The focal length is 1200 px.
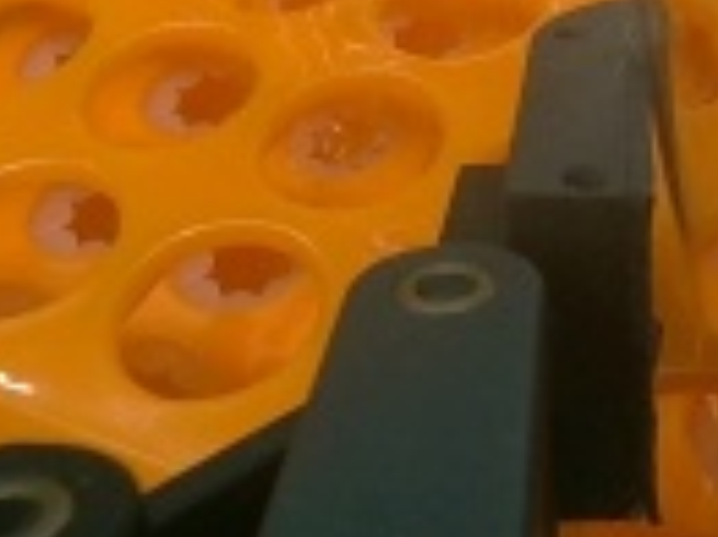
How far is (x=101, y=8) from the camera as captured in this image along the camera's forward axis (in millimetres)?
143

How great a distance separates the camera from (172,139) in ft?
0.429

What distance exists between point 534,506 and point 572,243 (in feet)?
0.066

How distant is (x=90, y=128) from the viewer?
0.431 feet

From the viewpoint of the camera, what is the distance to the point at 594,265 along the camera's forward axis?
0.073 metres

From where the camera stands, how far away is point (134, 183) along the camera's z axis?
0.125 metres

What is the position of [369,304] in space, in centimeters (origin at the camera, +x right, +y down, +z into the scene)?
(0.1, 0.2, 7.1)

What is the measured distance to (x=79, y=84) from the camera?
136 mm

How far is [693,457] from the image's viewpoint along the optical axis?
86mm

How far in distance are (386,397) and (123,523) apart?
13 millimetres

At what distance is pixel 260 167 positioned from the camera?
4.85 inches

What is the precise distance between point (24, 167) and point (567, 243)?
2.88 inches

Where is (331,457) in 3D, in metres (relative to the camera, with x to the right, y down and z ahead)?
(-0.001, 0.009, 0.061)

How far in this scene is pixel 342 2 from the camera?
5.38 inches

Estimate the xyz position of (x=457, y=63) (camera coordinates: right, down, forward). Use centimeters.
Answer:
(1.0, -2.2, 12.6)

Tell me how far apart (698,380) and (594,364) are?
0.017 meters

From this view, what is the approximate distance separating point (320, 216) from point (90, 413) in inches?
1.00
